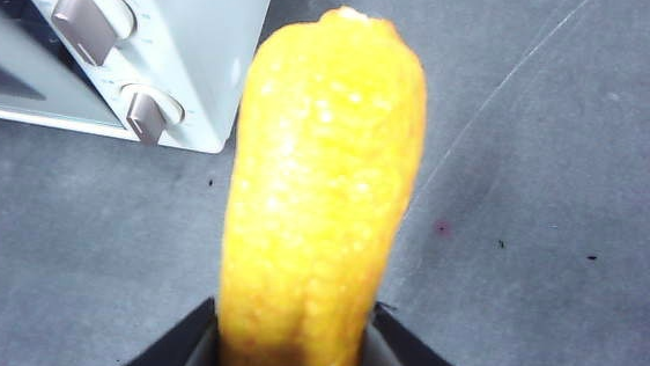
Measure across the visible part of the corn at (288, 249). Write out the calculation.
Real size ≈ 3.4 cm
Edge pixels: (222, 241), (387, 263)
Apparent size = sqrt((387 - 222)^2 + (263 - 241)^2) = 166 px
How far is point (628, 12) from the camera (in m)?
0.389
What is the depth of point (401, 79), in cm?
9.6
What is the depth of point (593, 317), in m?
0.311
